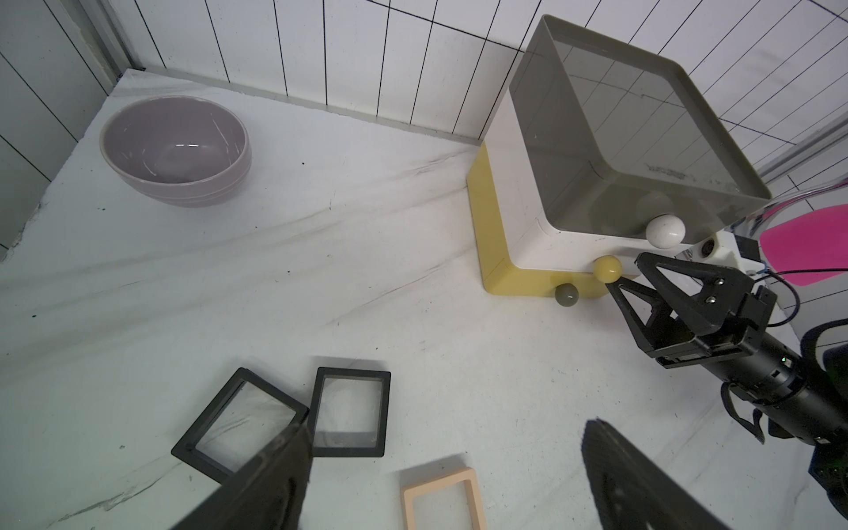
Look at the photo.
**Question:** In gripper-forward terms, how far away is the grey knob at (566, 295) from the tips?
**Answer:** 253 mm.

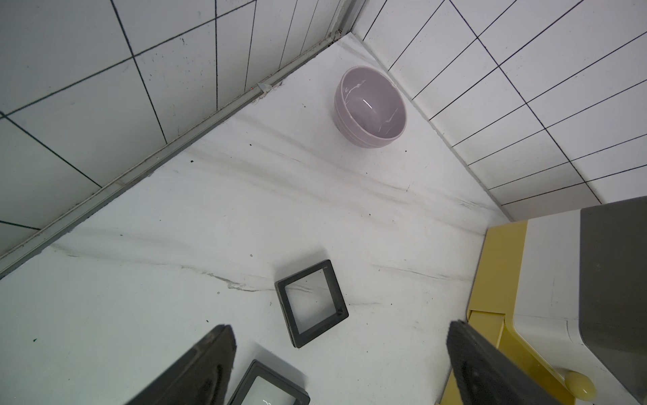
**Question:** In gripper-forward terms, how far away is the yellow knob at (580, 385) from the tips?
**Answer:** 99 mm.

